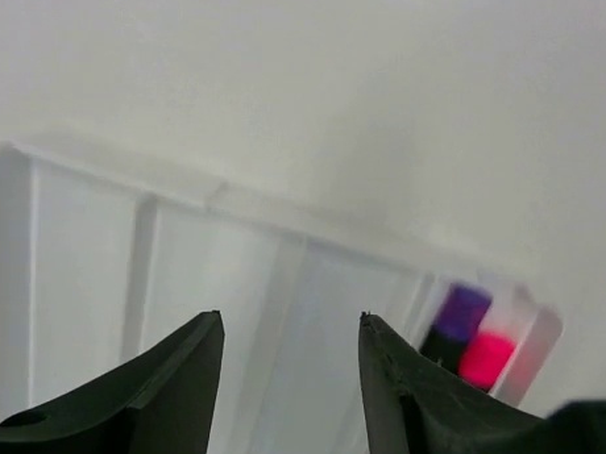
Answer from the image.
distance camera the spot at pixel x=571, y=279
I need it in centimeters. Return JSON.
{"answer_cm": 31.8}

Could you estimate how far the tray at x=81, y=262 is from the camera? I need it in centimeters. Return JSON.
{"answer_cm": 37.0}

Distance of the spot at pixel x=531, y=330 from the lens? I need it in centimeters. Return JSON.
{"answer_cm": 33.1}

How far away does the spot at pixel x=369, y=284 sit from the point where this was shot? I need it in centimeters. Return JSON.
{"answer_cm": 33.9}

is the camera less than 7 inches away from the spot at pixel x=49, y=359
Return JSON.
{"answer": false}

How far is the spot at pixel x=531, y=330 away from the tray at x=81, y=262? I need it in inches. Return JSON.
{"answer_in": 12.4}

